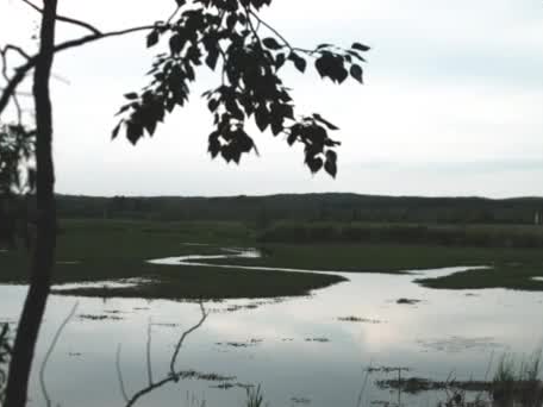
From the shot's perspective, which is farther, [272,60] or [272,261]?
[272,261]

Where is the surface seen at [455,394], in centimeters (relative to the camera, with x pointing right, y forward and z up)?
(248, 1070, -258)

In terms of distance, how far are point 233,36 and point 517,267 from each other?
105 ft

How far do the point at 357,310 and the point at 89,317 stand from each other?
681cm

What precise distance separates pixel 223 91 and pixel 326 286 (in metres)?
21.9

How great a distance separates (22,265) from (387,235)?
26.0 metres

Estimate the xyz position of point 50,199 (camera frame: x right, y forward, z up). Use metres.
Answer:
(-0.90, 3.16, 0.02)

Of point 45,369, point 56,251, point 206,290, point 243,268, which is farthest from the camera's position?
point 56,251

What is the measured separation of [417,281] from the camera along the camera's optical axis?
28.3 m

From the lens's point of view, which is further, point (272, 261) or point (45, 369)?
point (272, 261)

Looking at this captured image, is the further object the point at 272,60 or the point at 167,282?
the point at 167,282

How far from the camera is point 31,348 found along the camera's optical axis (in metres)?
3.05

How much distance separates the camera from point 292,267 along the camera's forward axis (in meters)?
31.8

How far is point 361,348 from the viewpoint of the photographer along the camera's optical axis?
1524 cm

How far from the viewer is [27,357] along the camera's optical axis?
9.93ft

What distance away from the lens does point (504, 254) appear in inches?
1607

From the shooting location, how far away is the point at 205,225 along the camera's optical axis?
74.8 m

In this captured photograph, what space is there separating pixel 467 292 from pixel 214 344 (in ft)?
41.2

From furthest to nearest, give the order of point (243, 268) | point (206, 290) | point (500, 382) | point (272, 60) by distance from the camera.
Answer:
point (243, 268) > point (206, 290) > point (500, 382) > point (272, 60)

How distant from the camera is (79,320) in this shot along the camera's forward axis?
1710 cm

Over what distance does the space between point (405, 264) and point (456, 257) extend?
5.16m

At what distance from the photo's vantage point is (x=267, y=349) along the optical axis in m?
14.6

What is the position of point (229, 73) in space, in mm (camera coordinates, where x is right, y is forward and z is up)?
(-212, 3926, 653)
